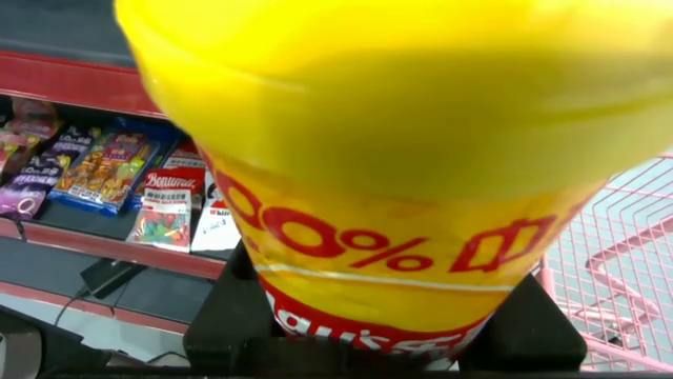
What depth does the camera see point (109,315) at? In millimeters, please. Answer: 1015 mm
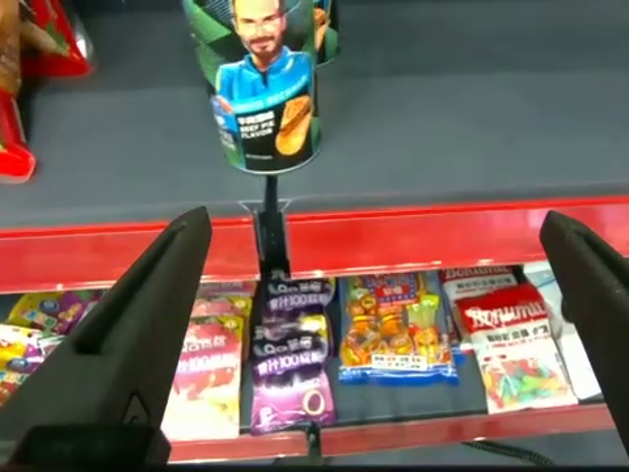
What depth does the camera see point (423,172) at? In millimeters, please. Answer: 265 mm
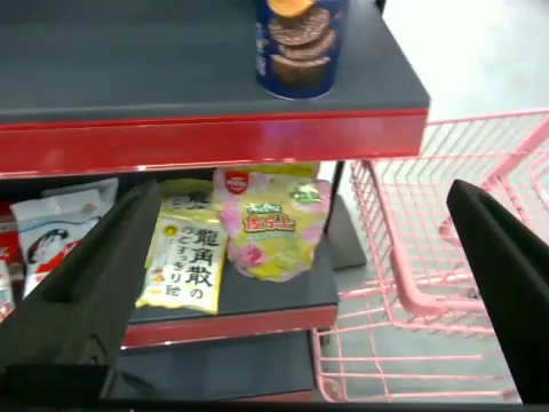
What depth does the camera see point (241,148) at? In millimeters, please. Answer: 295 mm
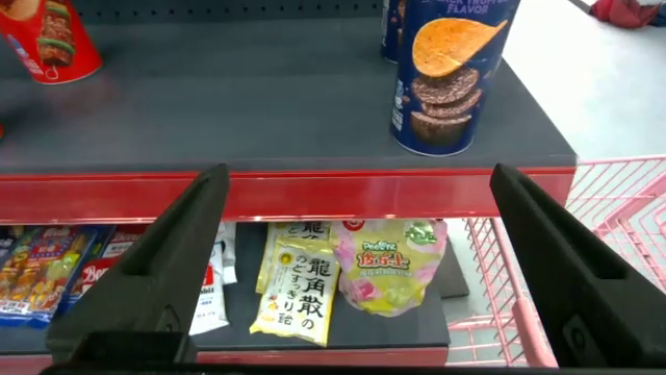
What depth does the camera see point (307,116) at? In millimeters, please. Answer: 299 mm
